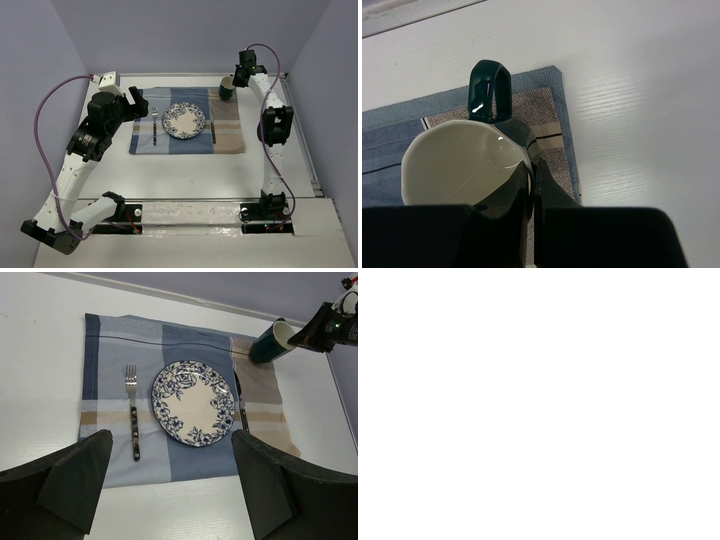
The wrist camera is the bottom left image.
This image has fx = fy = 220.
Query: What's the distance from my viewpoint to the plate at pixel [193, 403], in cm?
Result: Approximately 53.0 cm.
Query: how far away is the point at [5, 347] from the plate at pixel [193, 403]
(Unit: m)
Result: Somewhere around 0.405 m.
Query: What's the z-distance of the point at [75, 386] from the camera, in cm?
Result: Roughly 45.3 cm.
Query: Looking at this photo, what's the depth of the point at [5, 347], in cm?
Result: 43.0 cm.
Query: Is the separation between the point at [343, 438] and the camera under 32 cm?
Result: No.
